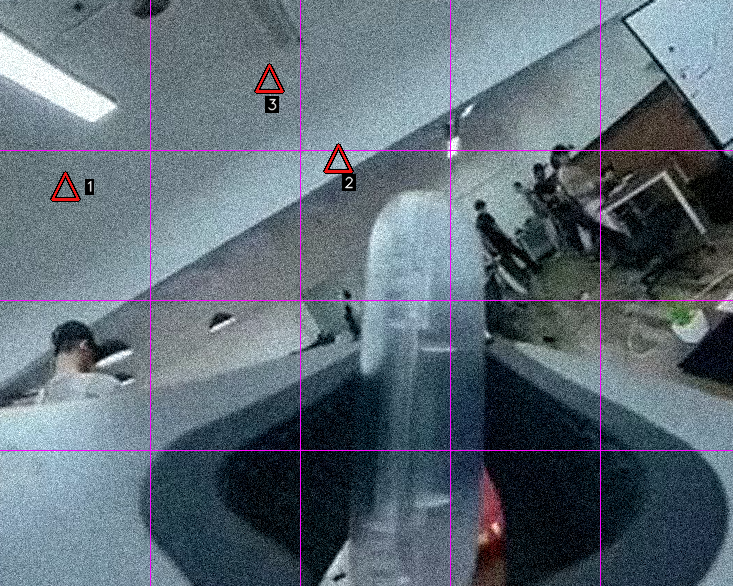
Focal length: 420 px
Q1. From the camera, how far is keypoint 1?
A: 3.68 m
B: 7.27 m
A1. A

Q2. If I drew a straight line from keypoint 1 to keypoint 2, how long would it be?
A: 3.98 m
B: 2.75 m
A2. B

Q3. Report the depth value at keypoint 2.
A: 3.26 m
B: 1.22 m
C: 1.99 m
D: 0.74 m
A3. A

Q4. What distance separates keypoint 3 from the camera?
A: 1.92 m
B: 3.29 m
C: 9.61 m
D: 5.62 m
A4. B

